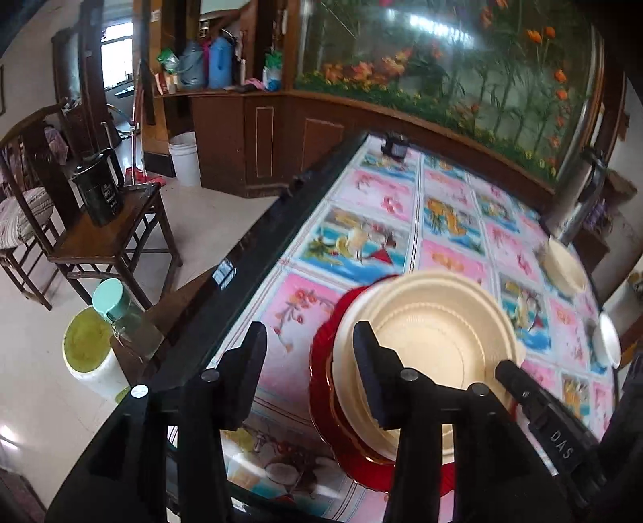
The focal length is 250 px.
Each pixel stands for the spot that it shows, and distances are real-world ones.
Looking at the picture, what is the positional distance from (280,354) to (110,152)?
96.4 centimetres

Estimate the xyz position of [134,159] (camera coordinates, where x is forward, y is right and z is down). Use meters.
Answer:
(1.663, -1.550, -0.924)

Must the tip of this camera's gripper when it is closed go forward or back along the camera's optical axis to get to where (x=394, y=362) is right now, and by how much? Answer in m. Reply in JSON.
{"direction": "back", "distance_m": 0.044}

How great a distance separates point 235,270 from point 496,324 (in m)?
0.263

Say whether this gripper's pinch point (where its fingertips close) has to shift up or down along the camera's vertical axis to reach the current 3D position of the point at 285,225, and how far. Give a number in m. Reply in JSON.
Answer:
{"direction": "up", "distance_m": 0.085}

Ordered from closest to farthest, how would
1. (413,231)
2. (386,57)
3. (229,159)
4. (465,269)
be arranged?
(465,269) < (413,231) < (386,57) < (229,159)

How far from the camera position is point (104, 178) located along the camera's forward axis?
608 mm

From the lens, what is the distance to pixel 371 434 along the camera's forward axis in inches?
4.24

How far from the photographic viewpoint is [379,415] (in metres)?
0.068

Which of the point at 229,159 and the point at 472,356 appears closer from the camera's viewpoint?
the point at 472,356

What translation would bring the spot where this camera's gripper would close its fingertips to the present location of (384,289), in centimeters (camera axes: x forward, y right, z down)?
(3.2, 5.2, -1.7)

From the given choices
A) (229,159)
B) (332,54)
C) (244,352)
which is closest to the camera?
(244,352)

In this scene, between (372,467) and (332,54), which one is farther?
(332,54)

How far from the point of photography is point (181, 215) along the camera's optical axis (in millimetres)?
1461

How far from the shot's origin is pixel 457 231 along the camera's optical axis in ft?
1.223

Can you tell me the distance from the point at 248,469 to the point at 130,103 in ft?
14.530

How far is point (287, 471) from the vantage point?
0.137m

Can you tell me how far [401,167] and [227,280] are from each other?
46.3 cm

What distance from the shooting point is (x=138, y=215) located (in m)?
0.727

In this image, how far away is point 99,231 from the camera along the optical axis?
0.652 metres

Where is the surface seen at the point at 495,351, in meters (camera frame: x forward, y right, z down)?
(0.147, 0.149, 0.070)

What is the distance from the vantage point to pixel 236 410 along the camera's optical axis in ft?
0.218

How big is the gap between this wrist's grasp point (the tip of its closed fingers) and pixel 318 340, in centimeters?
5.1

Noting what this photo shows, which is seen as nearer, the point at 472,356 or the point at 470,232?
the point at 472,356

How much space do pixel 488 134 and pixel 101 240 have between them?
6.073ft

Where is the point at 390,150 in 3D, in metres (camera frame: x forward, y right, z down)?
(0.534, 0.198, -0.275)

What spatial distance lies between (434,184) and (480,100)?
103.6 cm
